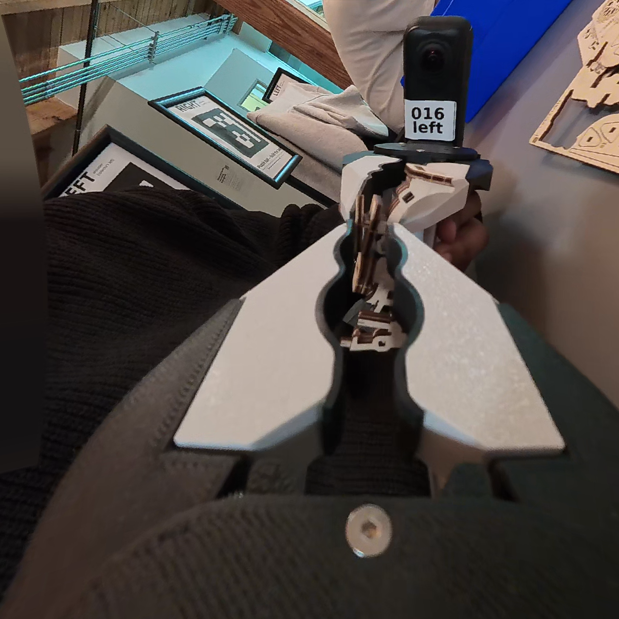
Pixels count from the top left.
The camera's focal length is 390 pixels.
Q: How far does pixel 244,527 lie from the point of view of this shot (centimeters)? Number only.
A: 5.6
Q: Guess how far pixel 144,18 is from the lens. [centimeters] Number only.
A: 453.3
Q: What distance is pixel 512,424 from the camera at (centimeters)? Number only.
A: 6.5
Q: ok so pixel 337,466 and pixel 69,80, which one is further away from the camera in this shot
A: pixel 69,80
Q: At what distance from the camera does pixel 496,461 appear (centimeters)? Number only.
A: 6.2
